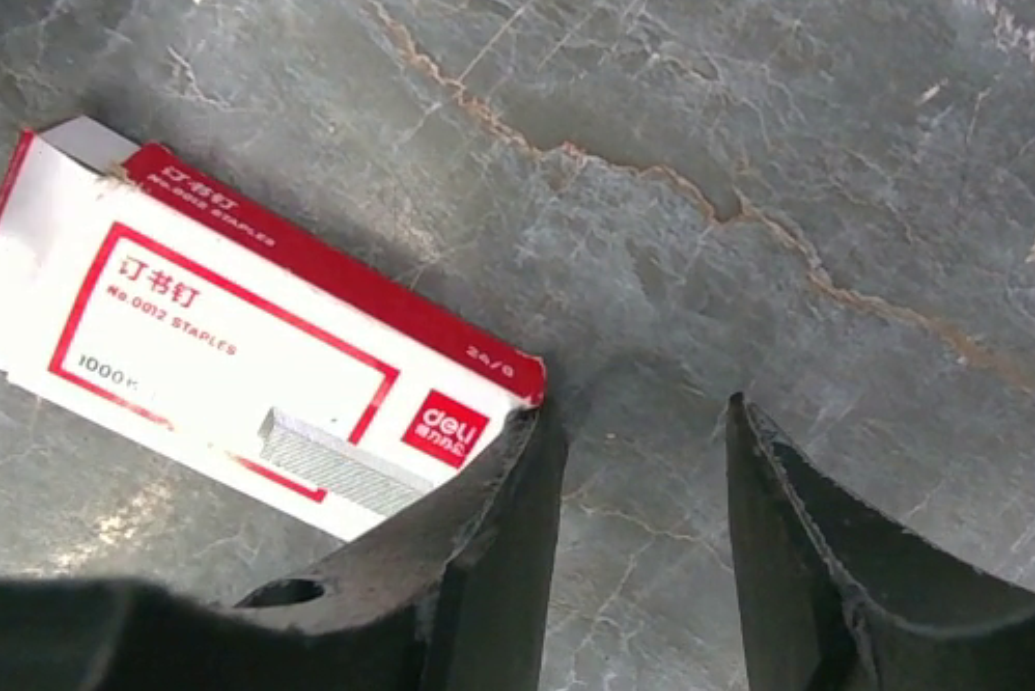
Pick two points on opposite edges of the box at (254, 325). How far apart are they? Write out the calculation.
True span ≈ 3.9 cm
Edge pixels: (188, 464), (300, 230)
Span in the image = √((300 − 188)² + (464 − 230)²) = 259 px
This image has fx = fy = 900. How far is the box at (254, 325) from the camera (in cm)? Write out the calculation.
Depth = focal length × true span / span in the image = 900 × 3.9 / 259 = 13.6 cm
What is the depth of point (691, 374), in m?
0.15
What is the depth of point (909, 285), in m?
0.15
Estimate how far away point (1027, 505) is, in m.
0.17
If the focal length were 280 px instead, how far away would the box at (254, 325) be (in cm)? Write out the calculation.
Depth = focal length × true span / span in the image = 280 × 3.9 / 259 = 4.2 cm
